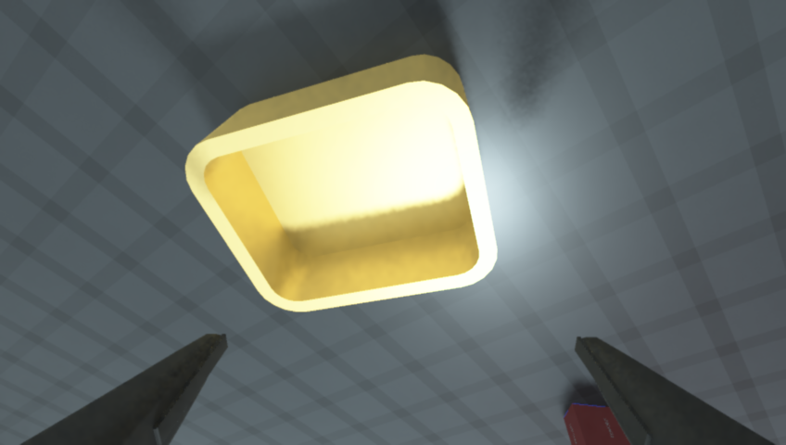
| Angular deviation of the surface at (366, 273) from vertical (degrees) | 0 |
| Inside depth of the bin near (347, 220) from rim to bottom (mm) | 28 |
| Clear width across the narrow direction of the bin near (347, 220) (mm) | 63 |
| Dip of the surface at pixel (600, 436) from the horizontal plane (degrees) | 90 |
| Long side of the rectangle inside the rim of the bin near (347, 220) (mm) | 79 |
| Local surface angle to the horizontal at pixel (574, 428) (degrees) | 90 |
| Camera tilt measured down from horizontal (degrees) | 55 |
